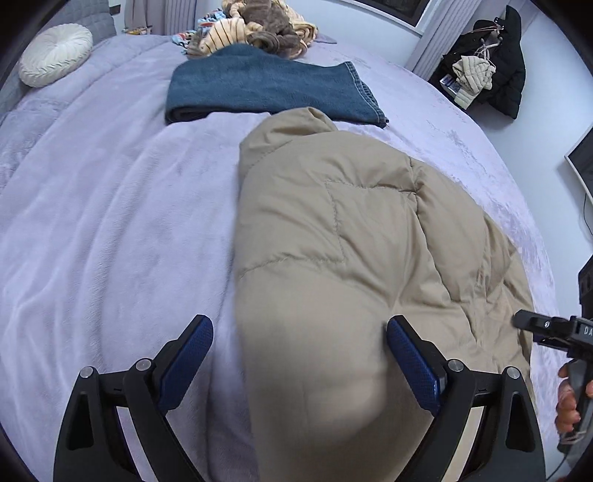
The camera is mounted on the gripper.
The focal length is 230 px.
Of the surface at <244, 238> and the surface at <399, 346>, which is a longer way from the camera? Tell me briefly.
The farther one is the surface at <244, 238>.

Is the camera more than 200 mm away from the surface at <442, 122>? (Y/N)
Y

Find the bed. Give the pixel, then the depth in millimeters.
<111, 222>, 175 mm

